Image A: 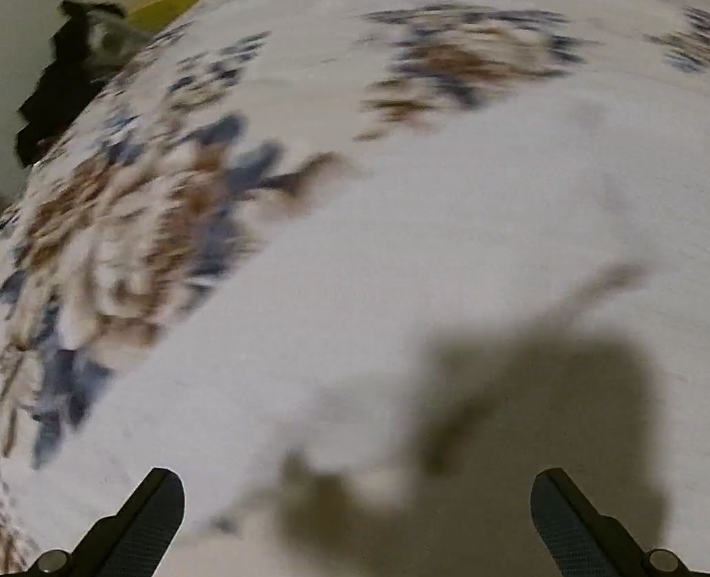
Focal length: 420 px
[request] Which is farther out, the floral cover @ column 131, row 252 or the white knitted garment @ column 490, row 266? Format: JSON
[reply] {"estimate": "floral cover"}
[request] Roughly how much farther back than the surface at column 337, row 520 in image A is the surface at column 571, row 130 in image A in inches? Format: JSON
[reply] {"estimate_in": 2.5}
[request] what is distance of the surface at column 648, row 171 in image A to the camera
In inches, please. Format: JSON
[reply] {"estimate_in": 7.8}
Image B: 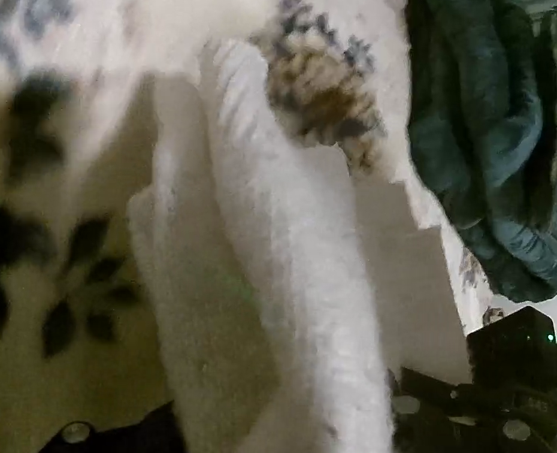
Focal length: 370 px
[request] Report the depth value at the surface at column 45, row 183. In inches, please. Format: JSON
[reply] {"estimate_in": 4.5}
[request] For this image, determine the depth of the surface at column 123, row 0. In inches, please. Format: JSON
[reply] {"estimate_in": 5.8}
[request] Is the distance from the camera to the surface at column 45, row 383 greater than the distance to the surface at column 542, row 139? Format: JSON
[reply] {"estimate": false}
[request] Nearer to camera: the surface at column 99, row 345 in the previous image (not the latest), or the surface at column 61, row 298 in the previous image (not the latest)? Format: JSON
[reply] {"estimate": "surface at column 99, row 345 in the previous image (not the latest)"}
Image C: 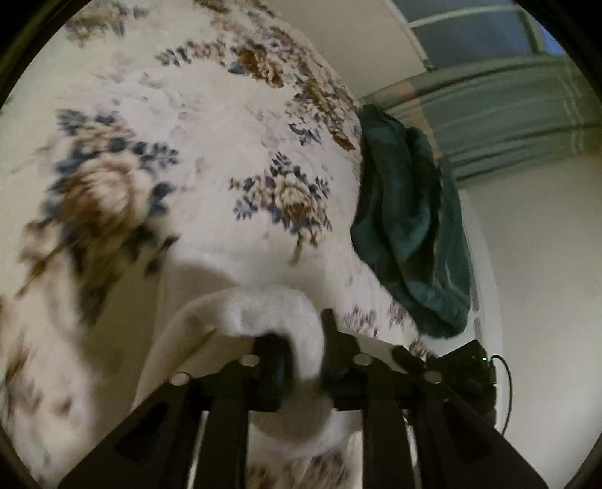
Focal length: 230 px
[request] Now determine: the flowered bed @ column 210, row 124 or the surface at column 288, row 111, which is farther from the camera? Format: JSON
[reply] {"estimate": "surface at column 288, row 111"}
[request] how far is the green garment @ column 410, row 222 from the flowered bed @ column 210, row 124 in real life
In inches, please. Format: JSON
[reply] {"estimate_in": 18.4}
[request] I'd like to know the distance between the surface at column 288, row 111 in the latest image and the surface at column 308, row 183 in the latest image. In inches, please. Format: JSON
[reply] {"estimate_in": 7.5}
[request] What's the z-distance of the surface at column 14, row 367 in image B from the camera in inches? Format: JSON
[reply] {"estimate_in": 3.6}
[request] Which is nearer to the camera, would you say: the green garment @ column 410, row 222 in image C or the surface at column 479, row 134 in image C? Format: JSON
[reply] {"estimate": "green garment @ column 410, row 222 in image C"}
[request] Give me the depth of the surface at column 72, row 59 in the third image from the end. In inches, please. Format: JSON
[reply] {"estimate_in": 36.5}
